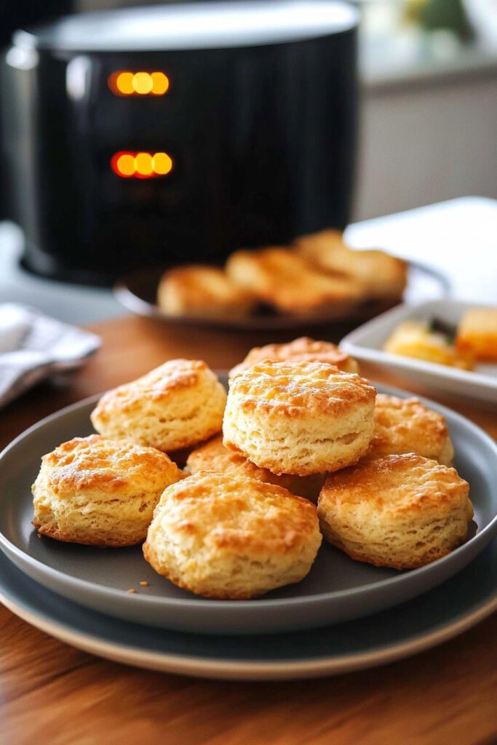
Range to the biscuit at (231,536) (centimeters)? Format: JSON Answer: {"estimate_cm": 50.0}
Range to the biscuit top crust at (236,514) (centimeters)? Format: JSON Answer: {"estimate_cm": 51.6}
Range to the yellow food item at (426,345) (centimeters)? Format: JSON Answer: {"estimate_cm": 77.1}
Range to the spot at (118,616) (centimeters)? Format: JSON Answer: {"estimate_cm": 50.1}
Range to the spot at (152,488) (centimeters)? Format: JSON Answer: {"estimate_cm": 55.4}
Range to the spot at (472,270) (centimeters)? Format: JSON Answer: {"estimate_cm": 101.6}
